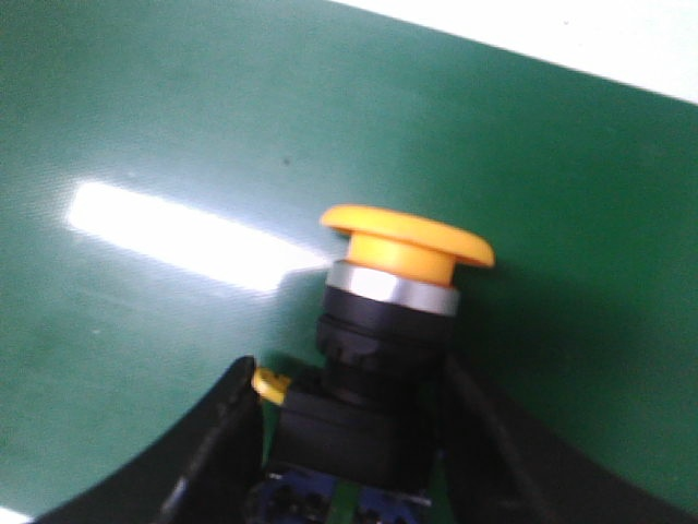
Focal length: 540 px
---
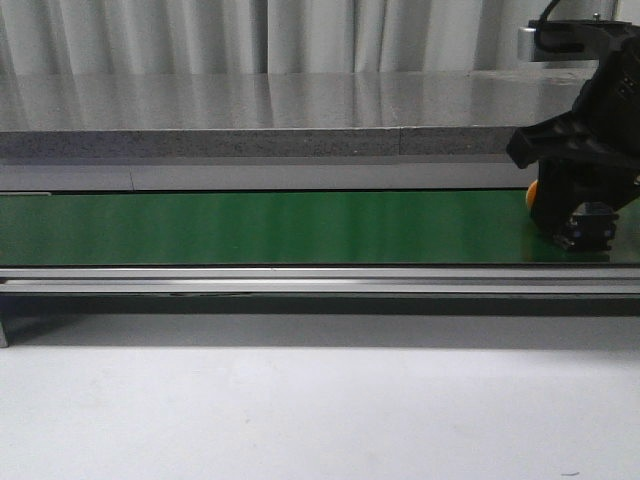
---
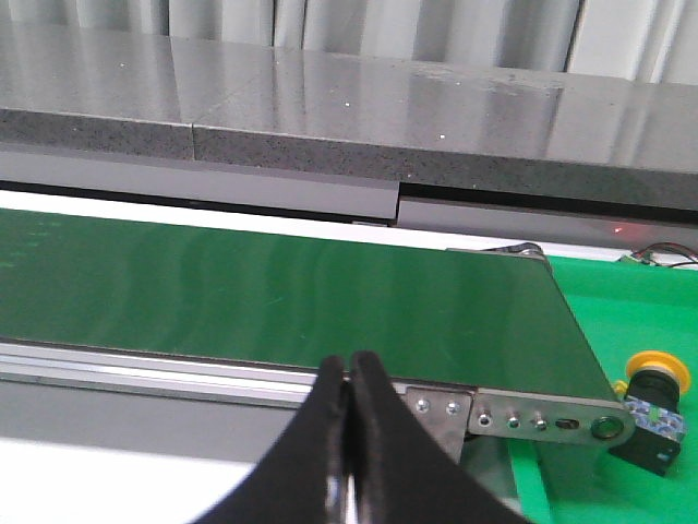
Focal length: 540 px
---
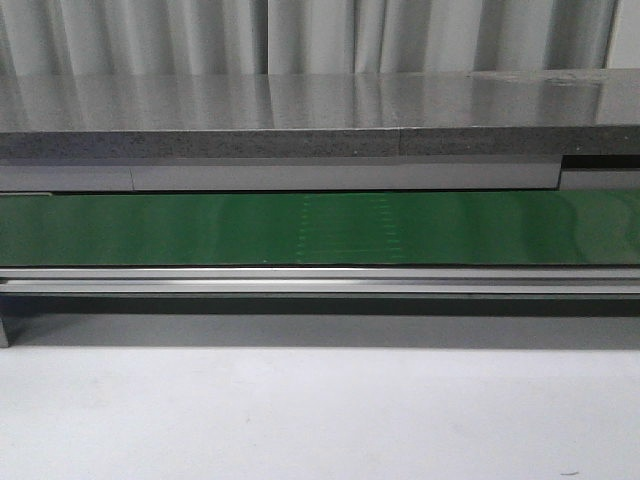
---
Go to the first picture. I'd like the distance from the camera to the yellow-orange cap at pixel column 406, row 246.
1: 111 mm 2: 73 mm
1
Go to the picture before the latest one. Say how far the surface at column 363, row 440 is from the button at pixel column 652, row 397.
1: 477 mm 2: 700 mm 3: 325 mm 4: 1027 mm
3
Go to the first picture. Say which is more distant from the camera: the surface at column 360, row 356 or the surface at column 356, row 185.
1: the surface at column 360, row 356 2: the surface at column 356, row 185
2
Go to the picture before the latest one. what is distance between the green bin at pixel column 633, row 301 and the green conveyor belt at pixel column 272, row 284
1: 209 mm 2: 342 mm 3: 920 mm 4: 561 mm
2
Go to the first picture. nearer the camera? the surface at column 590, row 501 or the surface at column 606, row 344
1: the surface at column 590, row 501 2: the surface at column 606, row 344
1
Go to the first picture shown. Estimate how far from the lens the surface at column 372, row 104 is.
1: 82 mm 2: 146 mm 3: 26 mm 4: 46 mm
2
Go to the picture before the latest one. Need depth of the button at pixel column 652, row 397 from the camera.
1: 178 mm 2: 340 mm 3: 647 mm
2
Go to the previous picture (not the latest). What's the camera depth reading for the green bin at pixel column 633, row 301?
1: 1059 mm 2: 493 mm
2
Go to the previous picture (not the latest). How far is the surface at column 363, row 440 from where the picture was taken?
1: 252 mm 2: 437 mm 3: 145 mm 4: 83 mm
4
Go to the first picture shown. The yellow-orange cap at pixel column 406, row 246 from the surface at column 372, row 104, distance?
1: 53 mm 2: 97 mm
1
